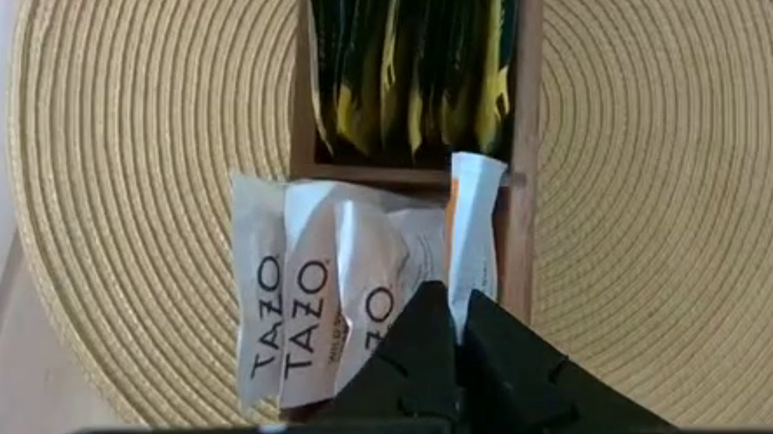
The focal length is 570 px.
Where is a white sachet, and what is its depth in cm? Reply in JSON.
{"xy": [257, 196], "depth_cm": 15.5}
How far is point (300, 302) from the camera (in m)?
0.16
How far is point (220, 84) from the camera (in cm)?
22.5
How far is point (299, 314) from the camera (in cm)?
15.9
